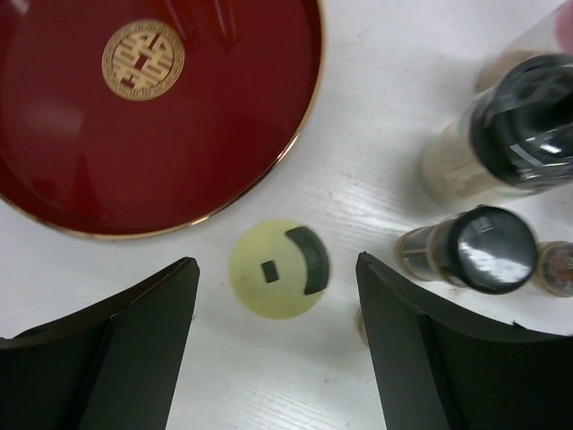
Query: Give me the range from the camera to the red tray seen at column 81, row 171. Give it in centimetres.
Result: About 28.1 centimetres.
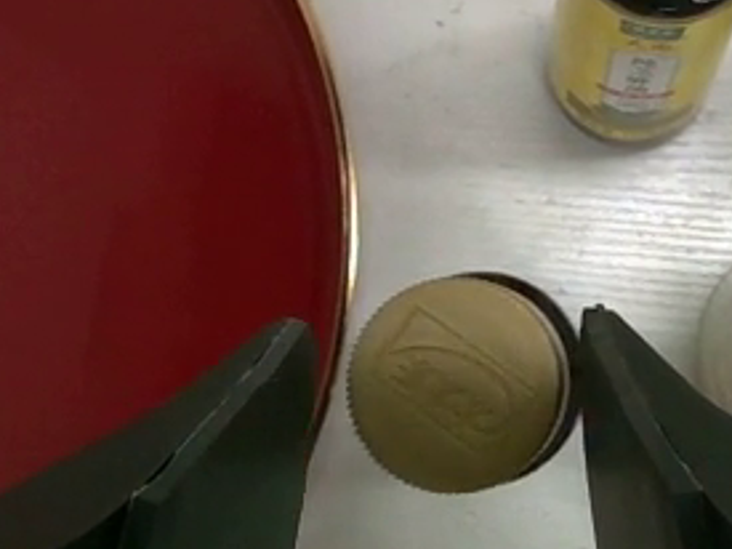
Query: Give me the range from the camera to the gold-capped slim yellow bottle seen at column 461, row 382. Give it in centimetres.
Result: About 13.3 centimetres.
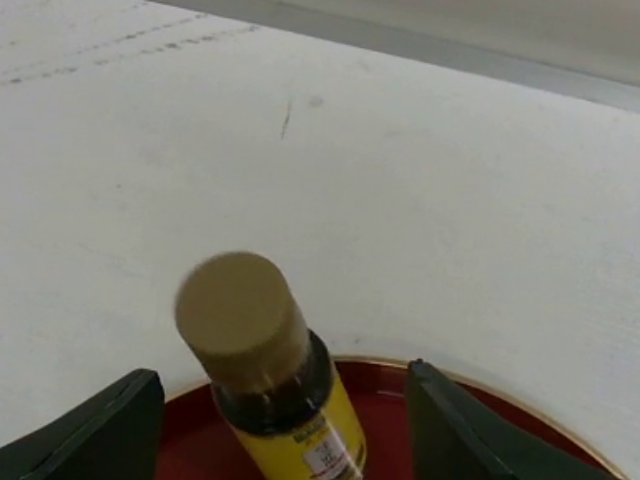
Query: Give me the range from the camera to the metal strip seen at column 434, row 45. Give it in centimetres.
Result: About 39.3 centimetres.
